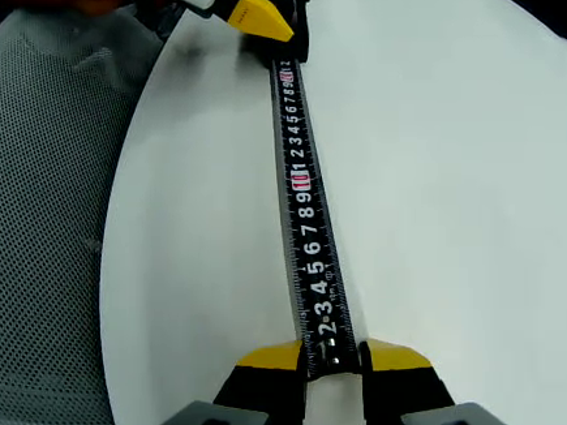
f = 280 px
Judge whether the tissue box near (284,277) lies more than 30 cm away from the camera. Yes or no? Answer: not in the image
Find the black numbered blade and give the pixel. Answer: (304,193)
